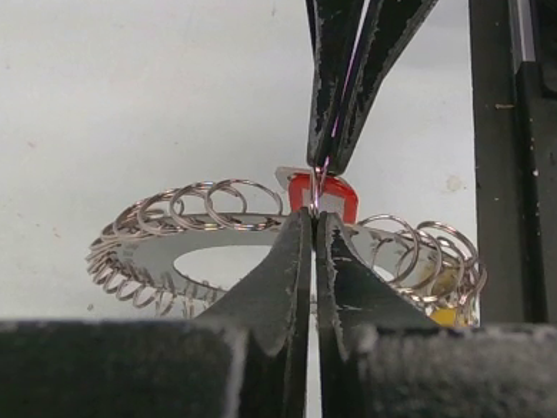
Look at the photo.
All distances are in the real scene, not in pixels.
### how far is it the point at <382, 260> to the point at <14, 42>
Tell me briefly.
Looks like 39.5 centimetres.

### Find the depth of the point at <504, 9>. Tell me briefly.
Close to 45.6 centimetres.

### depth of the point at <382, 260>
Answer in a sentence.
I'd estimate 18.4 centimetres.

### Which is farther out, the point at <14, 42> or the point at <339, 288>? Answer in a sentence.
The farther one is the point at <14, 42>.

